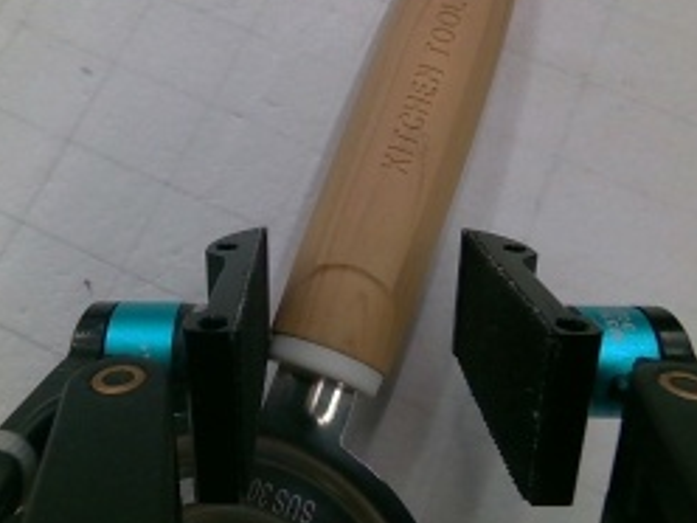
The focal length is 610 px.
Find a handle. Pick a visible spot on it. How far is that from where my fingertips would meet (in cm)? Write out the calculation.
Where the fingertips would meet: at (362, 285), depth ≈ 11.2 cm
Handle: at (361, 262), depth ≈ 9.8 cm
Ahead = object depth − fingertip depth = 9.8 − 11.2 = -1.4 cm
Right of the fingertips ≈ -0.1 cm
Down from the fingertips ≈ -0.4 cm
Distance = √(ahead² + right² + down²) = √((-1.4)² + (-0.1)² + (-0.4)²) = 1.5 cm
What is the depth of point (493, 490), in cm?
10.5
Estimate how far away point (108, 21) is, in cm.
13.2
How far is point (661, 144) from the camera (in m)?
0.124
